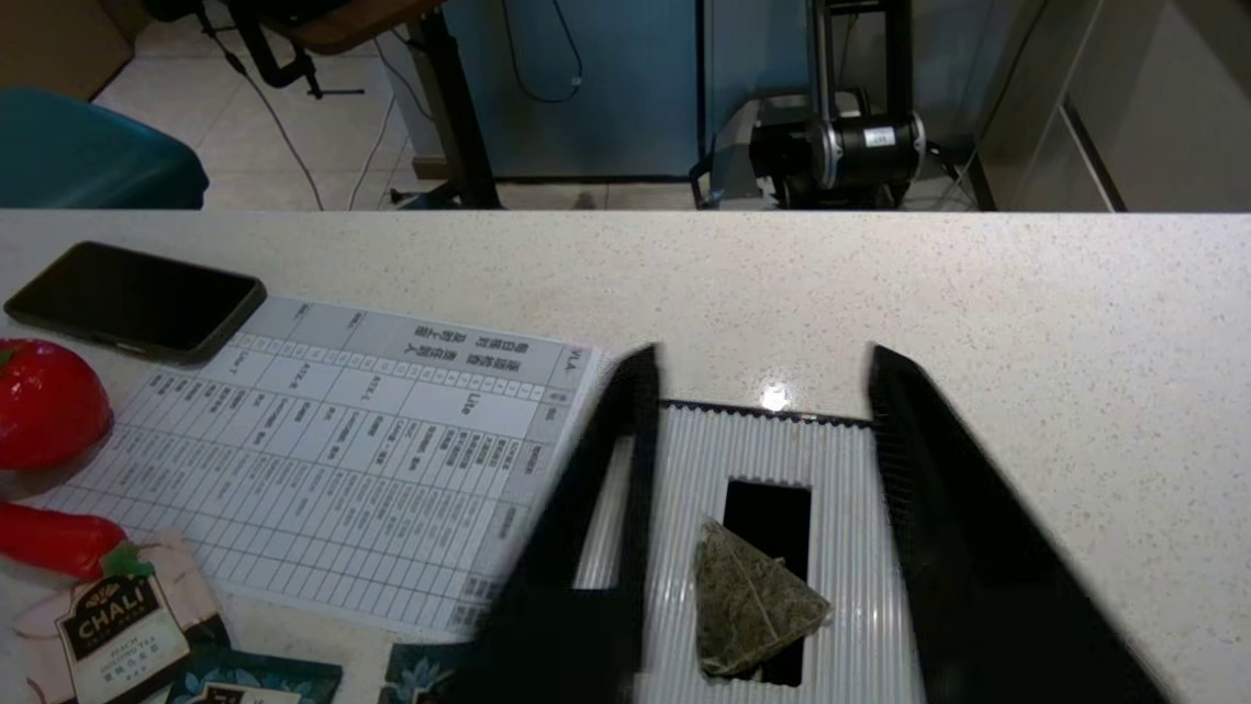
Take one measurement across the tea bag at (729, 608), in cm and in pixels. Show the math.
True size ≈ 3.9 cm
Edges: (696, 643), (779, 557)
Size in the image = √((779 - 696)² + (643 - 557)²) = 120 px
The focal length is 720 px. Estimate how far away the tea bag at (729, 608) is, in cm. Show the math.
Depth = focal length · true size / size in the image = 720 · 3.9 / 120 = 23.4 cm
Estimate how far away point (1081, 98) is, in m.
1.284
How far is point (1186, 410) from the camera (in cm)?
44.7
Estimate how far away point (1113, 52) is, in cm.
117.2
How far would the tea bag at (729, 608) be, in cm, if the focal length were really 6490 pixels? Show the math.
Depth = focal length · true size / size in the image = 6490 · 3.9 / 120 = 210.9 cm
